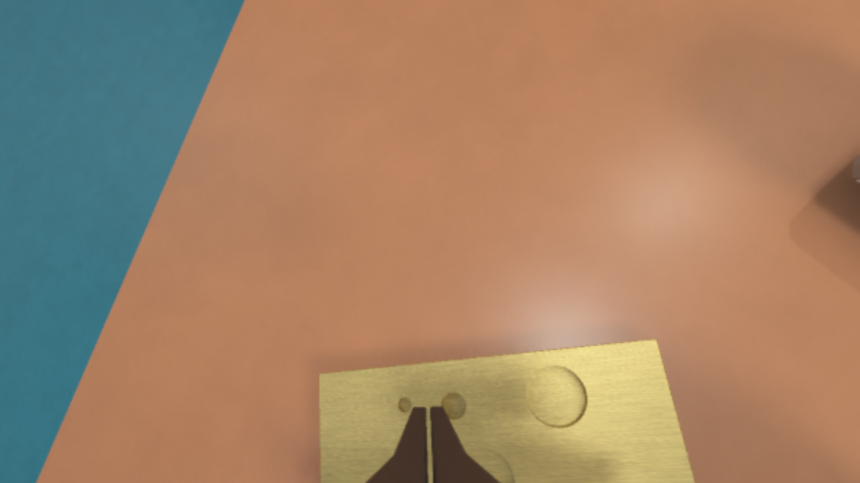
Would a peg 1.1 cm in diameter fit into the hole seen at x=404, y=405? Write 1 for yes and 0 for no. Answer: 0
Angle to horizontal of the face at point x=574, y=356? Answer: roughly 0 degrees
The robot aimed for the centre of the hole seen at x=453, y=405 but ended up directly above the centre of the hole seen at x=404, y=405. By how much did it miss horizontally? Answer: roughly 2.4 cm
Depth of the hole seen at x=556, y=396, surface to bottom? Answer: roughly 0.8 cm
